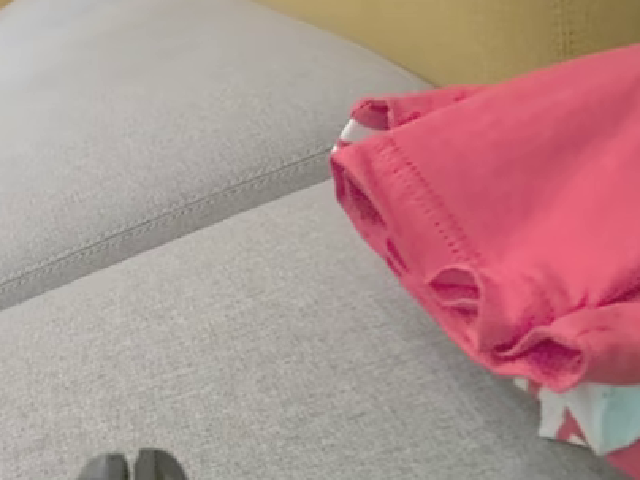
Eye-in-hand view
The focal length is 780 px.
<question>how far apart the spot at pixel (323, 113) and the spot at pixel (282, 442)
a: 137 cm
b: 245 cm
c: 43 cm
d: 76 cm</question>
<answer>c</answer>
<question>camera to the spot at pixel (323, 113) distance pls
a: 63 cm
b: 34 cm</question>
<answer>a</answer>
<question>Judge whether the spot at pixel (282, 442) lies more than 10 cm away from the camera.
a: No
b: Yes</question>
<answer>b</answer>
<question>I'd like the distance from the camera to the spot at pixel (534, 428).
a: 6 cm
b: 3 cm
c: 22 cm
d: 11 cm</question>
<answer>c</answer>
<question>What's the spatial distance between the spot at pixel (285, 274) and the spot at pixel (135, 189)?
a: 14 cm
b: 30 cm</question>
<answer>b</answer>
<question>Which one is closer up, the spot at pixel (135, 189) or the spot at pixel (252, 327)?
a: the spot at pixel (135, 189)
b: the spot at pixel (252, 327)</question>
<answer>b</answer>
